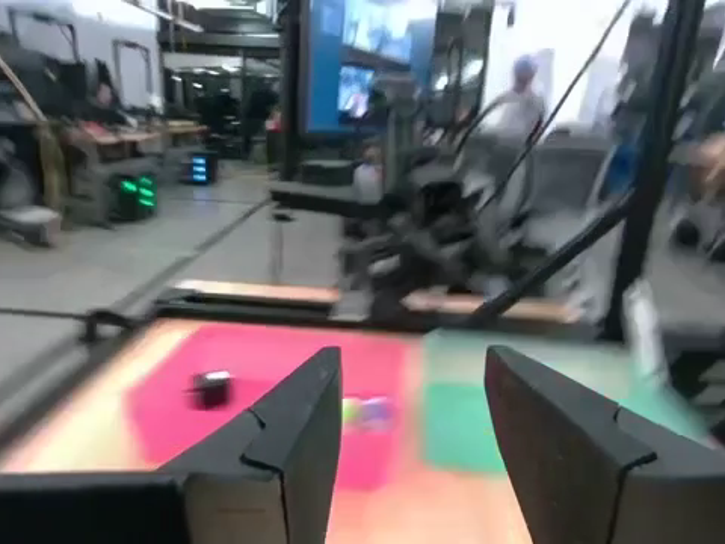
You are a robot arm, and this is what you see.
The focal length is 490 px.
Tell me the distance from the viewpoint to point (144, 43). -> roughly 5.209 m
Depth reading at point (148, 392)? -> roughly 0.480 m
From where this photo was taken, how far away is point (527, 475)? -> roughly 0.084 m
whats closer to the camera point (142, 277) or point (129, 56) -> point (142, 277)
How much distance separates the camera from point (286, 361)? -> roughly 0.605 m
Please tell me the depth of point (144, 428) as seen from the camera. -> roughly 0.447 m
